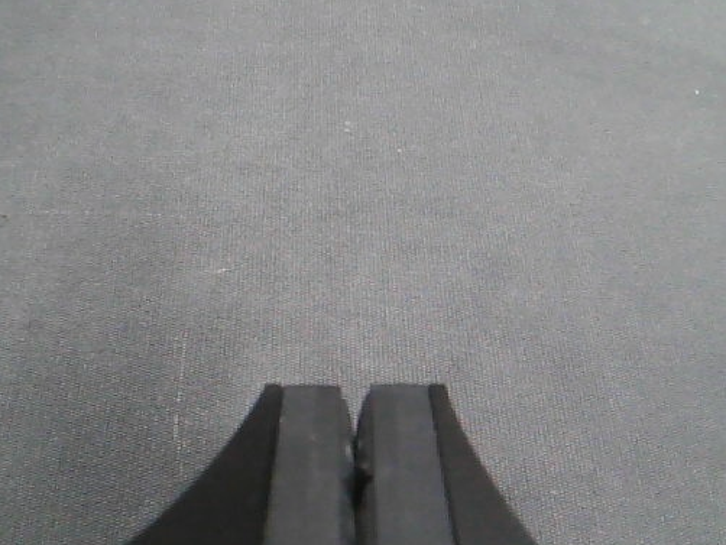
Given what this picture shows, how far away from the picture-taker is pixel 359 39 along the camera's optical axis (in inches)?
18.50

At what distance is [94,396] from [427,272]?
0.17 m

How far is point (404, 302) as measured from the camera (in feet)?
1.22

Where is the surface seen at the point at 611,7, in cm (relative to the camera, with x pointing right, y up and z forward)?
(17.3, 18.5, 49.8)

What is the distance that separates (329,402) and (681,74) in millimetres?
447

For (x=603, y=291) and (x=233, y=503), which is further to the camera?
(x=603, y=291)

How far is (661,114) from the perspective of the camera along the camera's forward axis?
1.466ft

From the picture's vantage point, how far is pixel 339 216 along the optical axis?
397 mm

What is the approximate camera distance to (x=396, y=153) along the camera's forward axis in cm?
42.1

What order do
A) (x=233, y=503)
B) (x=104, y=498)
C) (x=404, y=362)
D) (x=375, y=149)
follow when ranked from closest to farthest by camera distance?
(x=233, y=503), (x=104, y=498), (x=404, y=362), (x=375, y=149)

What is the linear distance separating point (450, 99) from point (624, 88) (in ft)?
0.37

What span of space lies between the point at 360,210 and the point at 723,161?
219 millimetres

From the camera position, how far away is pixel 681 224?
1.329 ft

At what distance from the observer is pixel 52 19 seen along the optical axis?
467 mm

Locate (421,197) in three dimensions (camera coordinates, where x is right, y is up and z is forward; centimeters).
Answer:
(3.3, 4.3, 40.6)

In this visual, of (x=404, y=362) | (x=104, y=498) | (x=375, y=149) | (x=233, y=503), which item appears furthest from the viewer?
(x=375, y=149)

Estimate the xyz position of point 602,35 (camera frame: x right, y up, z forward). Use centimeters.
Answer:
(16.2, 16.1, 48.3)

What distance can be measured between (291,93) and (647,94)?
0.23 m

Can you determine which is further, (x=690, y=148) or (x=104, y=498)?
(x=690, y=148)

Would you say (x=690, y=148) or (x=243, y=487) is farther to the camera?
(x=690, y=148)

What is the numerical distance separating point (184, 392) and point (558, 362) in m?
0.18

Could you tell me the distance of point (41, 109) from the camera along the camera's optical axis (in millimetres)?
424

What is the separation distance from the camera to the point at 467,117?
1.438 feet
